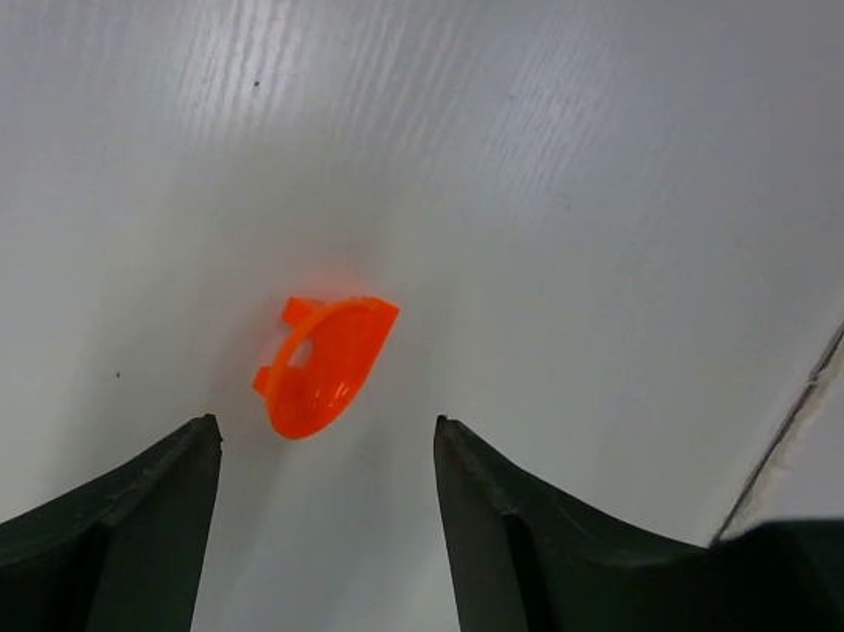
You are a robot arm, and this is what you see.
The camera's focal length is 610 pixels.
1. How big is the gap between the gripper tips and the small round orange dish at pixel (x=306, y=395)?
A: 0.6 inches
B: 1.1 inches
C: 3.4 inches
D: 2.0 inches
D
